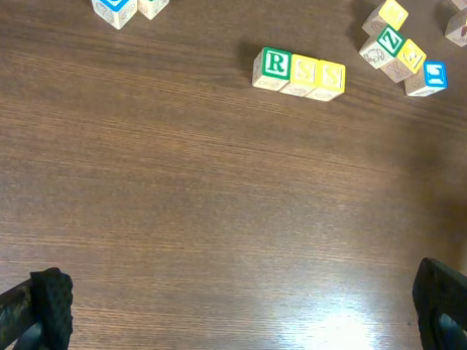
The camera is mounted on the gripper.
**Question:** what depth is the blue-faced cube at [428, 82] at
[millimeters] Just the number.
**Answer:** 370

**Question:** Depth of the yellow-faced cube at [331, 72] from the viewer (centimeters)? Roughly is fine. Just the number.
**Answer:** 34

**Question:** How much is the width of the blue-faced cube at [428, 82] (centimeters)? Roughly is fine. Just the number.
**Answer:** 4

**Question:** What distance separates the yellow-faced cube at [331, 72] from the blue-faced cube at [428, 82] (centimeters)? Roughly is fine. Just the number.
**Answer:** 13

